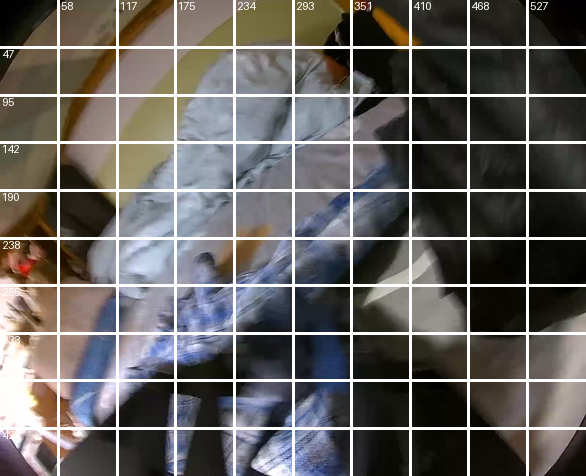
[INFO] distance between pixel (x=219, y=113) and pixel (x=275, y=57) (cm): 20.8
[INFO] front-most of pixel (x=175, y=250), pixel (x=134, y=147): pixel (x=175, y=250)
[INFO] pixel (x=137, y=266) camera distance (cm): 66.9
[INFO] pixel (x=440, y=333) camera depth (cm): 10.9
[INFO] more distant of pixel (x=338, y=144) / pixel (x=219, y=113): pixel (x=219, y=113)
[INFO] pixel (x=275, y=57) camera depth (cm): 41.8
